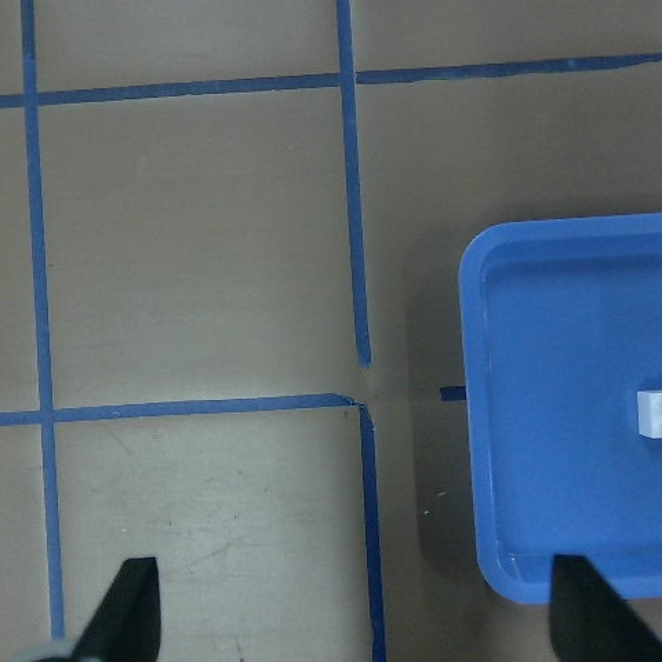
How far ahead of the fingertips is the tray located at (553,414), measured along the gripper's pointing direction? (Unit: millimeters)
312 mm
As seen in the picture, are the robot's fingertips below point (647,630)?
no
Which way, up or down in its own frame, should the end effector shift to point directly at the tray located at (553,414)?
down
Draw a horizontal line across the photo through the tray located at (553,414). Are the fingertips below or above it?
below
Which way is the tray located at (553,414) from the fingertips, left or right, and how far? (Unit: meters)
right: 0.167 m
